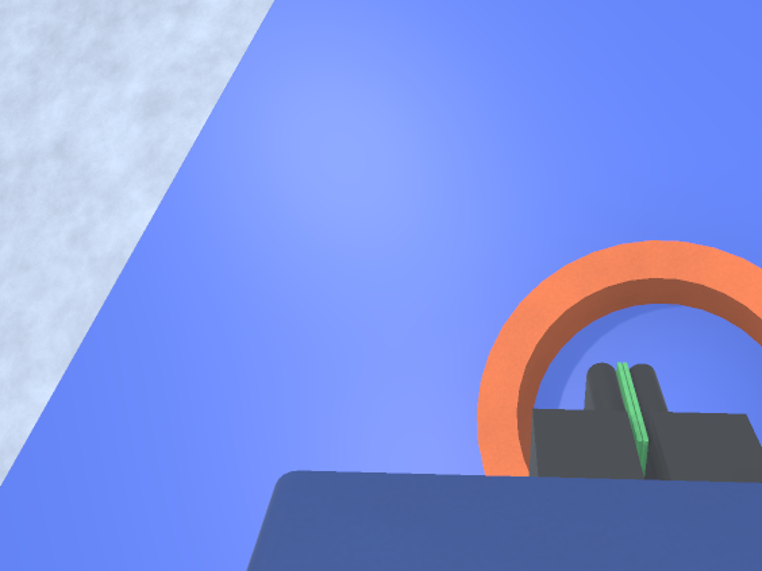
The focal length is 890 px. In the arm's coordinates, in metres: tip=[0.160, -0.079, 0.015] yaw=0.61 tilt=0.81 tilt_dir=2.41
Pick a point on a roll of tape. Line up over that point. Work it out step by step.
Roll of tape: at (677, 285)
Spot straight below the gripper: (649, 469)
Error right in the picture: about 0.011 m
Error up in the picture: about 0.049 m
Picture right, in the arm's axes = (cos(yaw), sin(yaw)) = (cos(0.61), sin(0.61)) = (0.820, 0.573)
Picture up, in the arm's axes = (-sin(yaw), cos(yaw)) = (-0.573, 0.820)
Move = error right * picture right + error up * picture up = 0.011 * (0.820, 0.573) + 0.049 * (-0.573, 0.820) = (-0.019, 0.046) m
New position = tip + move = (0.160, -0.079) + (-0.019, 0.046) = (0.141, -0.033) m
Distance to move = sqrt((-0.019)^2 + 0.046^2) = 0.050 m
Lined up before moving (within 0.02 m)? 0.050 >= 0.02, so no
